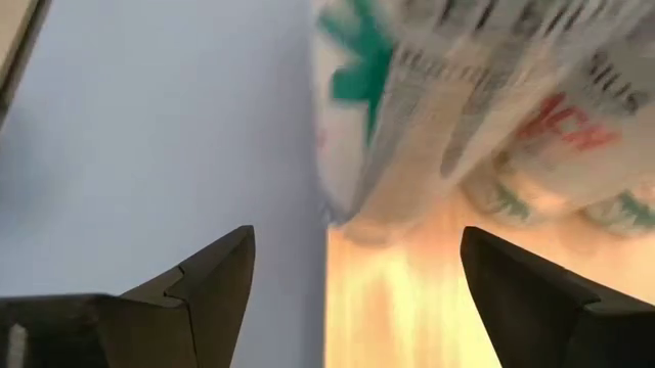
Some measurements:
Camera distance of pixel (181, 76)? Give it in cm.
26.3 centimetres
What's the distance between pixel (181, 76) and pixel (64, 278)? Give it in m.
0.163 metres
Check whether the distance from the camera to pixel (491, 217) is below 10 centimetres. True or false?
false
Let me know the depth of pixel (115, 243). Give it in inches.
8.3 inches
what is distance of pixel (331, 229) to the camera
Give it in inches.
7.3 inches
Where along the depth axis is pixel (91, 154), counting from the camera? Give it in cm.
23.5 centimetres
